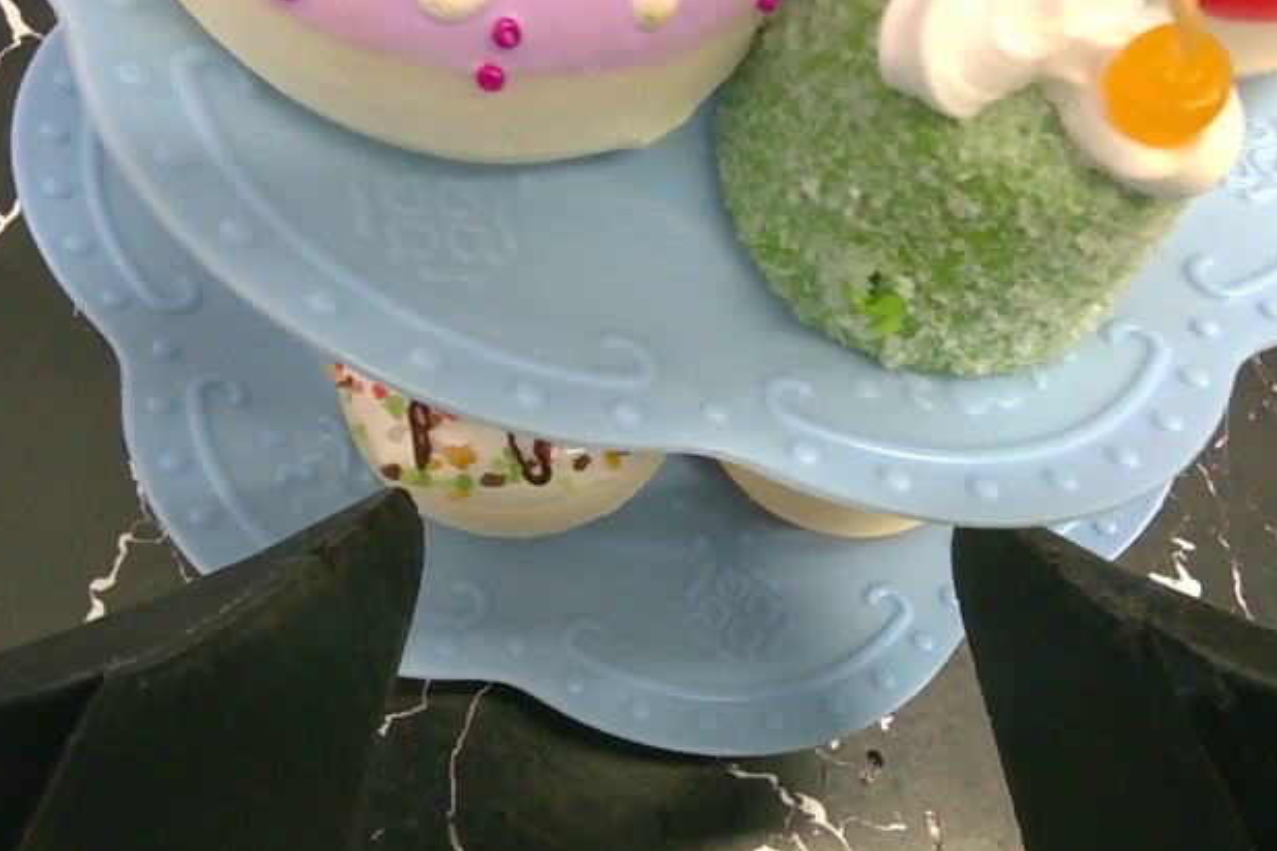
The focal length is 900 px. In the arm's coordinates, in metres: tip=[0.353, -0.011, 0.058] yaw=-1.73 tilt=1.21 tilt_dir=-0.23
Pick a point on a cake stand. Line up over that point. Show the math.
Cake stand: pixel (667, 377)
Going straight down, the gripper lands at: (685, 512)
Offset right in the image: about -0.013 m
Offset up in the image: about 0.001 m
Image right, in the arm's axes = (cos(yaw), sin(yaw)) = (cos(-1.73), sin(-1.73)) = (-0.159, -0.987)
Image up, in the arm's axes = (-sin(yaw), cos(yaw)) = (0.987, -0.159)
Move = offset right * image right + offset up * image up = -0.013 * (-0.159, -0.987) + 0.001 * (0.987, -0.159) = (0.003, 0.013) m
Target = tip + move = (0.353, -0.011) + (0.003, 0.013) = (0.356, 0.002) m
Distance to move = sqrt(0.003^2 + 0.013^2) = 0.013 m
Lined up already (within 0.02 m)? 0.013 < 0.02, so yes
